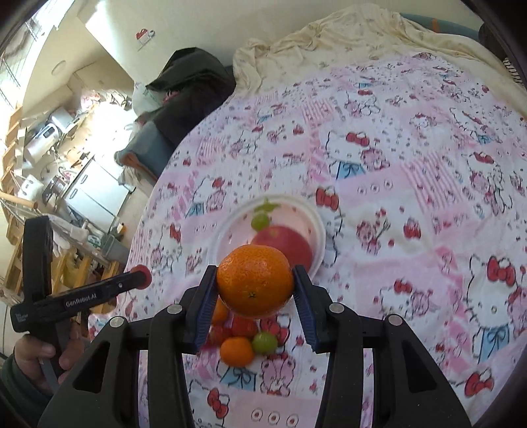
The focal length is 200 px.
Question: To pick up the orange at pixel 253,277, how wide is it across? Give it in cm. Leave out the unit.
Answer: 4.0

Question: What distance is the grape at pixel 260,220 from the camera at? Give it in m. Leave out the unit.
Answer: 0.337

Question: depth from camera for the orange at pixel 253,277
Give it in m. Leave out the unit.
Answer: 0.098

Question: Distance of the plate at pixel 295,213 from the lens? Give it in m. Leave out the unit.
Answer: 0.329

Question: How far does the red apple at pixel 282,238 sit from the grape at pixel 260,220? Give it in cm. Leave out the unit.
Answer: 9.7

